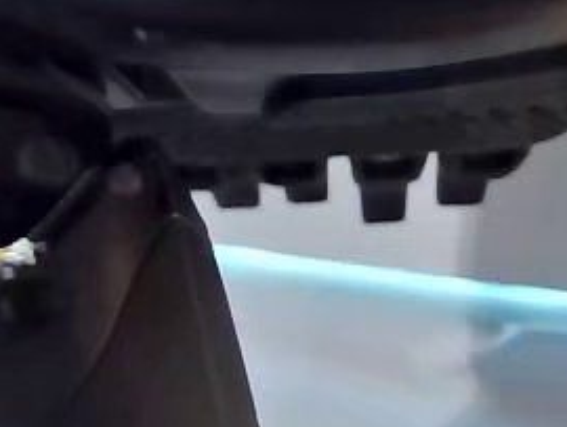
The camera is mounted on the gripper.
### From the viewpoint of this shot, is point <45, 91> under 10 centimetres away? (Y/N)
Y

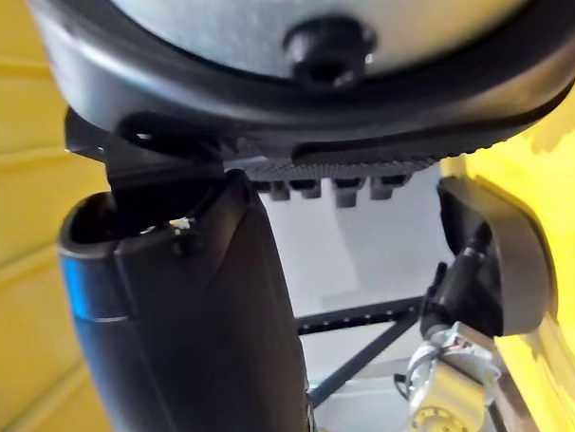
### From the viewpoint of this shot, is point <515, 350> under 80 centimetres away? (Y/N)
Y

